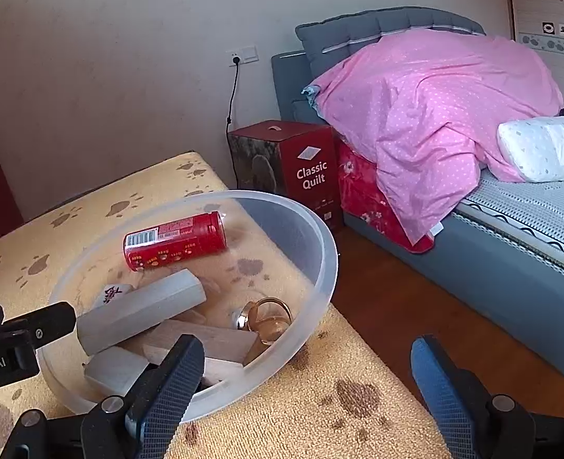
The camera sees the spot at (290,396) at a depth of 15.1 centimeters.
The distance between the lens and the spot at (317,308) is 15.8 centimeters.
The depth of the spot at (459,60) is 101.8 centimeters.
From the spot at (353,447) to the spot at (541,42) it is 385.4 centimeters.
The z-distance from the camera to the spot at (161,407) is 7.2 centimeters.
Along the camera's viewing axis, the spot at (210,335) is 15.7 centimeters out.
From the viewpoint of this photo, the spot at (353,447) is 12.0 centimeters away.
